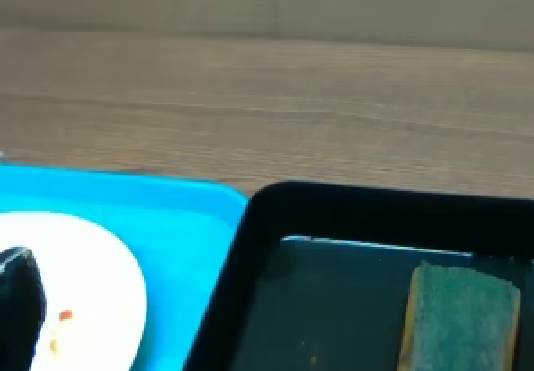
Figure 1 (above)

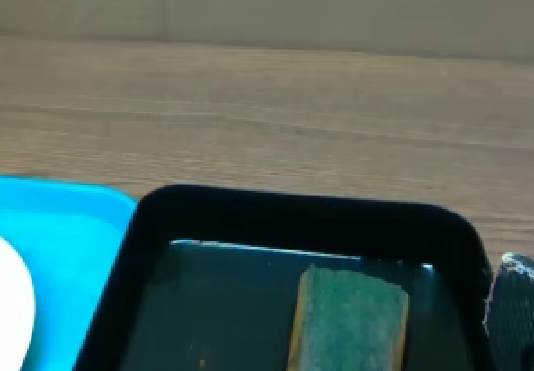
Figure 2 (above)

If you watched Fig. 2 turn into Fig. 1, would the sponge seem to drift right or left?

right

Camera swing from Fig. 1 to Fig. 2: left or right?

right

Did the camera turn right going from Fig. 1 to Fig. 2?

yes

